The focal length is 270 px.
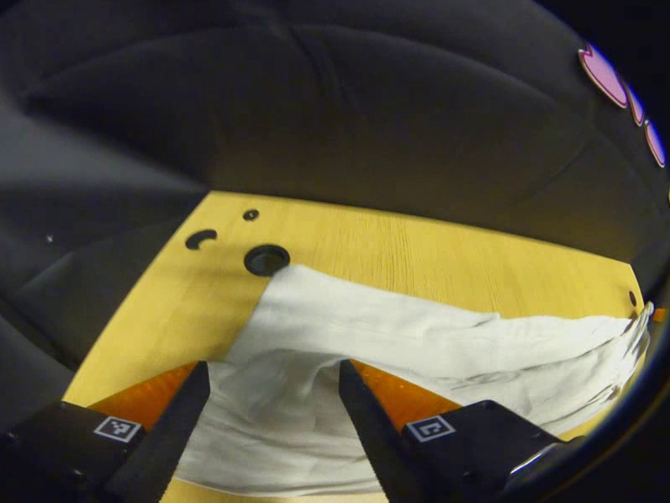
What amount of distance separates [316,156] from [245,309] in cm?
21.0

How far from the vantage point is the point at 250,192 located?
38.4cm

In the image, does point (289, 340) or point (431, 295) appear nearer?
point (289, 340)

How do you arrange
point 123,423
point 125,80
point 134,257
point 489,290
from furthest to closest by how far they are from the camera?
point 134,257 > point 489,290 > point 125,80 > point 123,423

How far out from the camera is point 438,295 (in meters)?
0.30

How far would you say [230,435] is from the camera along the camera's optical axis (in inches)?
5.79

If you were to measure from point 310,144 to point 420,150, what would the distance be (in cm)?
12.1

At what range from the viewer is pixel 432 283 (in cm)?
31.1

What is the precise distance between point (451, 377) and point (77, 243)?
22.74 inches

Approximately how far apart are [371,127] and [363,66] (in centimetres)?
7.6

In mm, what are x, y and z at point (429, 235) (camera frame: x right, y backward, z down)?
(138, -374, -25)

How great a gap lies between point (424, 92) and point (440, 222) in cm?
24.4

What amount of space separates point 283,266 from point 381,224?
0.16 meters

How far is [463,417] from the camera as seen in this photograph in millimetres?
76

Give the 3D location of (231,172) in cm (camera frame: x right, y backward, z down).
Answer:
(-13.8, -33.5, -12.6)

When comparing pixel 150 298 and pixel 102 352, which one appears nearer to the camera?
pixel 102 352

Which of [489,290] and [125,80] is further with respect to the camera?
[489,290]

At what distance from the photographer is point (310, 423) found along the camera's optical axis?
159mm

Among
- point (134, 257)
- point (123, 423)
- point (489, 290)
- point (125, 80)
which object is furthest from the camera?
point (134, 257)

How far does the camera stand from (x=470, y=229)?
0.40 m

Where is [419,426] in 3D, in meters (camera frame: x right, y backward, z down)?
(0.036, -0.075, 0.071)

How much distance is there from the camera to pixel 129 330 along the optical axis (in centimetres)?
20.7

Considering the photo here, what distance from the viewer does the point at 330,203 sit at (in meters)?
0.39
